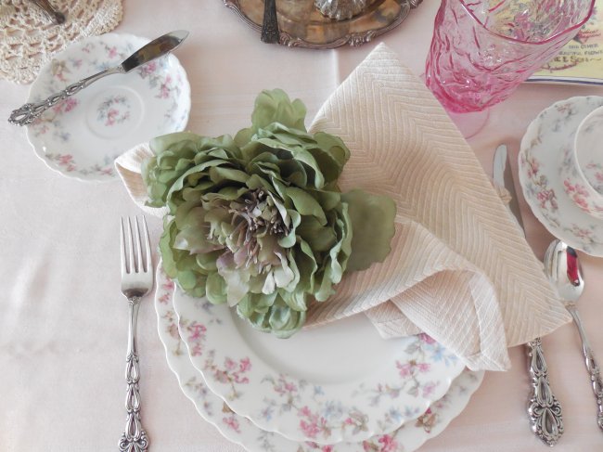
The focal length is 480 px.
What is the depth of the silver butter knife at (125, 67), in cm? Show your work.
Edge pixels: (10, 122), (187, 32)
Real size across the view ≈ 22.0 cm
Apparent size = √((187 - 10)² + (122 - 32)²) = 199 px
Depth = focal length × real size / apparent size = 480 × 22.0 / 199 = 53.1 cm
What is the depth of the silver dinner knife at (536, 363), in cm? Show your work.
Edge pixels: (500, 144), (551, 446)
Real size across the view ≈ 26.4 cm
Apparent size = √((551 - 500)² + (446 - 144)²) = 306 px
Depth = focal length × real size / apparent size = 480 × 26.4 / 306 = 41.4 cm
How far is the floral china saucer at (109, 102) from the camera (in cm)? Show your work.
Edge pixels: (26, 100), (191, 100)
Real size across the view ≈ 18.1 cm
Apparent size = 191 - 26 = 165 px
Depth = focal length × real size / apparent size = 480 × 18.1 / 165 = 52.7 cm
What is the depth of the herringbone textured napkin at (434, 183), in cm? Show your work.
Edge pixels: (386, 45), (386, 338)
Real size across the view ≈ 23.6 cm
Apparent size = 338 - 45 = 293 px
Depth = focal length × real size / apparent size = 480 × 23.6 / 293 = 38.7 cm
